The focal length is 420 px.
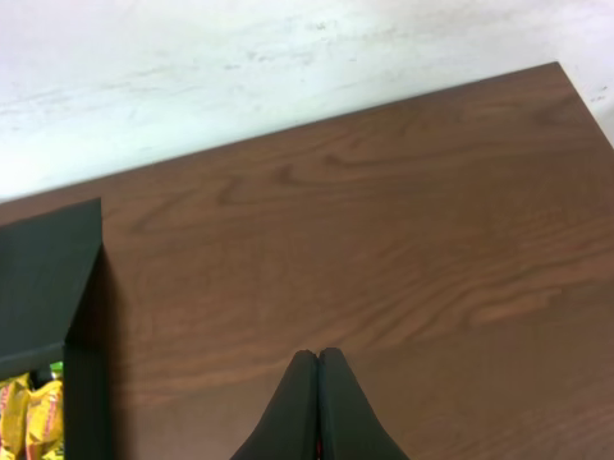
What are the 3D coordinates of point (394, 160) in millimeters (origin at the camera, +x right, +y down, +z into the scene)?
(129, -102, 606)

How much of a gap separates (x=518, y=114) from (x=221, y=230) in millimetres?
470

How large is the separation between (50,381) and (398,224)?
491 mm

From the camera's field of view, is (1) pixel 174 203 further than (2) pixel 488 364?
Yes

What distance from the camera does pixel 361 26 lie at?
523 mm

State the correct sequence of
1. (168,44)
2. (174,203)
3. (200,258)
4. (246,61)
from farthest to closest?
(174,203) → (200,258) → (246,61) → (168,44)

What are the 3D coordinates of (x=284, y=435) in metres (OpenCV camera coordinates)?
(-0.003, 0.029, 0.059)

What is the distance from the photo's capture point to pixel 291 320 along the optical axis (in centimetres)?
53.4

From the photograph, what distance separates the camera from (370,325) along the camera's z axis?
0.52 metres

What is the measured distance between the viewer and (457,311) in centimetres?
51.0

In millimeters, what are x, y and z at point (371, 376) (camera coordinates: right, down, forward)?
(77, 175, 494)

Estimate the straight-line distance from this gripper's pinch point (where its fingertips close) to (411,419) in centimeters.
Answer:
43.3

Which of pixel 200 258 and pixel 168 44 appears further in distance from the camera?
pixel 200 258

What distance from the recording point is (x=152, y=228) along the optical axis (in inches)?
24.20

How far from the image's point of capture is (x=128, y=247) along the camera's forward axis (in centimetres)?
60.7

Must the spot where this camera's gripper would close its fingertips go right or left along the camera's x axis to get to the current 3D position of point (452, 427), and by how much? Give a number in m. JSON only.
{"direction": "right", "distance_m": 0.162}

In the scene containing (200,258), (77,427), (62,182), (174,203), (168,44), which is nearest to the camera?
(77,427)

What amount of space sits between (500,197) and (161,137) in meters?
0.50

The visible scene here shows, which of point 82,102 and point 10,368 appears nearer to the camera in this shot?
point 10,368

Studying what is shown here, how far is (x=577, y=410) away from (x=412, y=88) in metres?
0.48

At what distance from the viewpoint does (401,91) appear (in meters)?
0.64

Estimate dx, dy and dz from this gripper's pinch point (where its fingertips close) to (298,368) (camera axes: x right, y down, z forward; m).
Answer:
(-0.003, -0.007, -0.014)

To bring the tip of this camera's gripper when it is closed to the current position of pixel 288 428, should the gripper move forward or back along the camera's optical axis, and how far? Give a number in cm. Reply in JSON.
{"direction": "back", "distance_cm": 3.4}

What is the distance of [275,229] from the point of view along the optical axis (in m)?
0.59

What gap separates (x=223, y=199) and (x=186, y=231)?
71 mm

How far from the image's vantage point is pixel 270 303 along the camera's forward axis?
0.55 metres

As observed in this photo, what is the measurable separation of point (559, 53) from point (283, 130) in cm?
44.3
